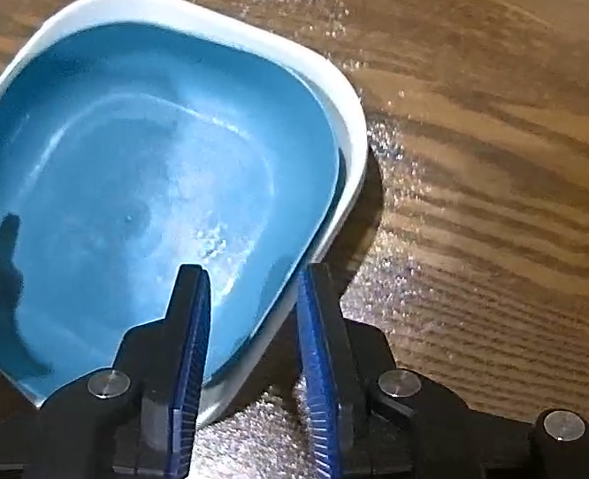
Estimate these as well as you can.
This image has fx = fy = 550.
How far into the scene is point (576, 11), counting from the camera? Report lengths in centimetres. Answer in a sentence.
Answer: Along the camera's viewing axis, point (576, 11) is 20.2 centimetres out.
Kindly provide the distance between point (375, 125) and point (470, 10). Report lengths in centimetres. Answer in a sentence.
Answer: Point (470, 10) lies at a distance from point (375, 125) of about 7.1 centimetres.
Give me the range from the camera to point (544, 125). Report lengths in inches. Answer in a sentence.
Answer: Measured from the camera, point (544, 125) is 7.4 inches away.
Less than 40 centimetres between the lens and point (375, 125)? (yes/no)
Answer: yes
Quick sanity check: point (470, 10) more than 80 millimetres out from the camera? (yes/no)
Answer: yes
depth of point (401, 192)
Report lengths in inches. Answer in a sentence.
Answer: In camera coordinates, point (401, 192) has a depth of 7.4 inches.
